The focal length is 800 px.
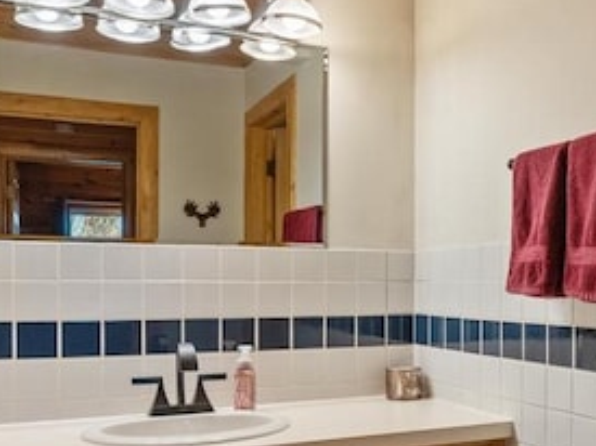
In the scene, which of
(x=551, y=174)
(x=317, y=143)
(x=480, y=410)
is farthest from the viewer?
(x=317, y=143)

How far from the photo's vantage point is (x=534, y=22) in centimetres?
203

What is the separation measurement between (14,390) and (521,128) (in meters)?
1.48

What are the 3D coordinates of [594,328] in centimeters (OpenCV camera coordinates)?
(66, 23, 171)

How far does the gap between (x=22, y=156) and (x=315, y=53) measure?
88 cm

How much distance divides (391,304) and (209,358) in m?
0.60

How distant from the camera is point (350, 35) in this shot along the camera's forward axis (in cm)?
258

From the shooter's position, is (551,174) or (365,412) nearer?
(551,174)

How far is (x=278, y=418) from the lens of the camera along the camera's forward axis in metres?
2.15

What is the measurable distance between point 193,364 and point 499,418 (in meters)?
0.82

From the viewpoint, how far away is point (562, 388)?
5.90 ft

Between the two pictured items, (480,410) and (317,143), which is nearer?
(480,410)

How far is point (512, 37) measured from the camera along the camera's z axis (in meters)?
2.12

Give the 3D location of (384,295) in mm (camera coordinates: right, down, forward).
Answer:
(276, 231, 2535)

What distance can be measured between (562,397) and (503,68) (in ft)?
2.95

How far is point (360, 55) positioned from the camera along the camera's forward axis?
2.59 meters

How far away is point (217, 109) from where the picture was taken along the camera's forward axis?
2.43m

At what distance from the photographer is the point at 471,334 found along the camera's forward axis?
2.21 m

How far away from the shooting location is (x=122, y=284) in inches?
90.6

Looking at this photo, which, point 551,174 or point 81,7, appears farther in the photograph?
point 81,7

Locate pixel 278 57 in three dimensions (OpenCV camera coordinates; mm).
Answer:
(-47, -486, 2499)

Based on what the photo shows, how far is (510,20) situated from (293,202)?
0.82 meters

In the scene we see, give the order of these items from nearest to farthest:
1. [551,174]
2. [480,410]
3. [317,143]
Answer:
[551,174] → [480,410] → [317,143]
